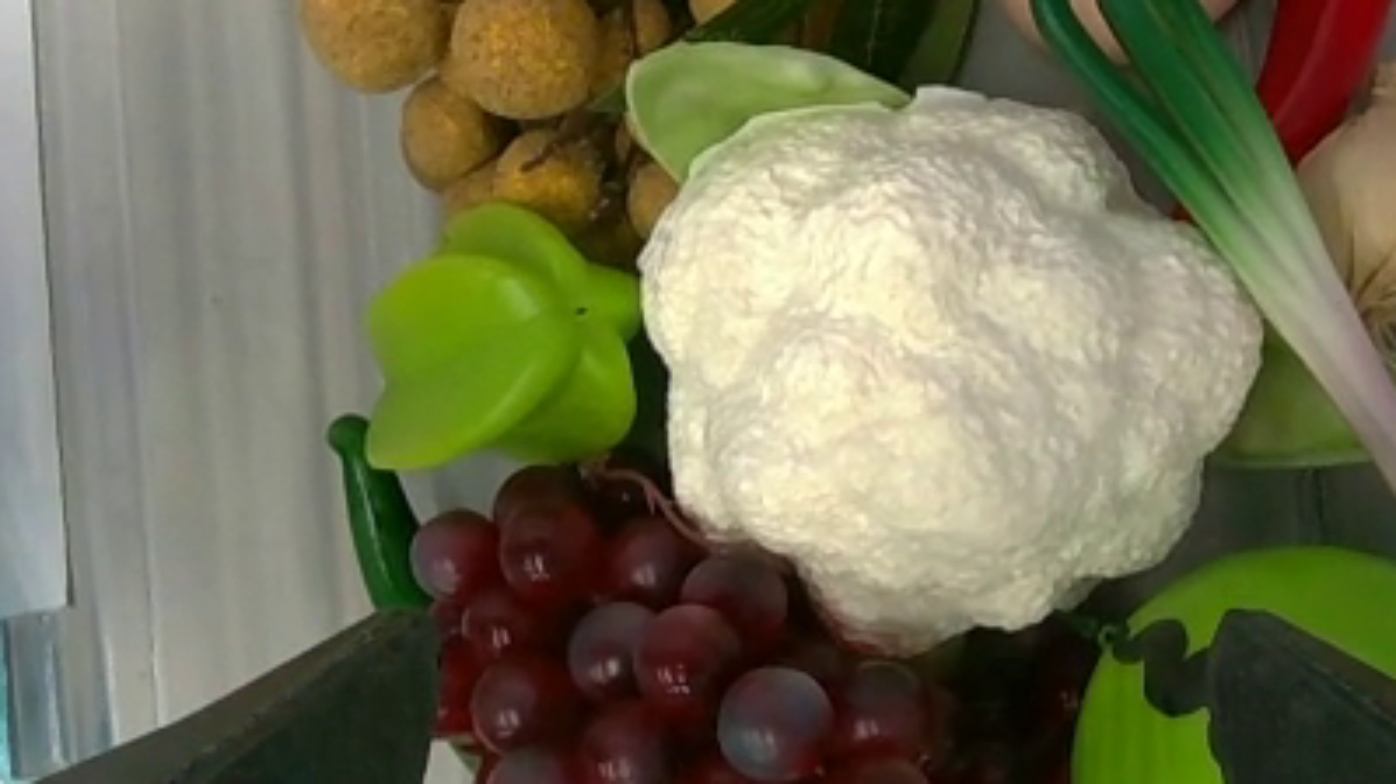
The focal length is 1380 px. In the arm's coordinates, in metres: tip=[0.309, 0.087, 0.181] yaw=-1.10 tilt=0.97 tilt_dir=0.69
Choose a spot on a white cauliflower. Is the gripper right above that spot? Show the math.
White cauliflower: pixel (942, 362)
Going straight down, the gripper lands at: (1010, 606)
Error right in the image ≈ -0.006 m
Error up in the image ≈ 0.042 m
Image right, in the arm's axes = (cos(yaw), sin(yaw)) = (cos(-1.10), sin(-1.10)) = (0.454, -0.891)
Image up, in the arm's axes = (-sin(yaw), cos(yaw)) = (0.891, 0.454)
Move = error right * image right + error up * image up = -0.006 * (0.454, -0.891) + 0.042 * (0.891, 0.454) = (0.035, 0.024) m
Goal = tip + move = (0.309, 0.087) + (0.035, 0.024) = (0.344, 0.111) m
Distance to move = sqrt(0.035^2 + 0.024^2) = 0.042 m
Lined up (within 0.02 m)? 0.042 >= 0.02, so no
